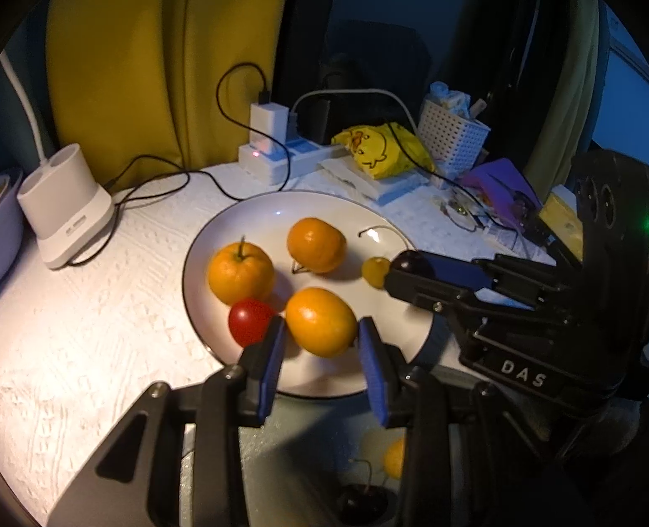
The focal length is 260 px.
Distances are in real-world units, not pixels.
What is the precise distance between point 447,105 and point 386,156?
176 millimetres

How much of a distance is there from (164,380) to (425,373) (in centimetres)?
14.5

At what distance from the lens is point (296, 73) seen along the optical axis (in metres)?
0.295

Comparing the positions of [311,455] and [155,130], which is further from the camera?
[155,130]

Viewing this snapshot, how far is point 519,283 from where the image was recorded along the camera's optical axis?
0.419 feet

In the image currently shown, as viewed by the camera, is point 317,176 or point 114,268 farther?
point 317,176

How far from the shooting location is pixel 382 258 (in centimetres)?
19.1

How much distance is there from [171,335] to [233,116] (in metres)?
0.245

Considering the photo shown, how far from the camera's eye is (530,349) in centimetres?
6.8

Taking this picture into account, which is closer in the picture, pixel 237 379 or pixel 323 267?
pixel 237 379

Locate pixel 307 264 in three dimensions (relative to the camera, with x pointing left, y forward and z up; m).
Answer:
(0.012, 0.178, -0.001)

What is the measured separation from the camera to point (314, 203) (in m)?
0.229

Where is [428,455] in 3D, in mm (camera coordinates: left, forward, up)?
(-25, 45, -46)

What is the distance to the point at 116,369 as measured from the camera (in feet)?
0.375

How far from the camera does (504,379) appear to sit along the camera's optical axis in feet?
0.234

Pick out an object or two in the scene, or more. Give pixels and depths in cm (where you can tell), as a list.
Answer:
- small orange fruit (394, 455): 10.2 cm
- small yellow fruit (373, 272): 18.9 cm
- grey round tray (304, 458): 11.1 cm
- dark cherry (361, 502)
- red cherry tomato (249, 320): 13.0 cm
- white plate (388, 314): 18.4 cm

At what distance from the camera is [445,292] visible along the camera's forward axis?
4.64 inches

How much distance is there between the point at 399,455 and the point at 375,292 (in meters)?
0.123
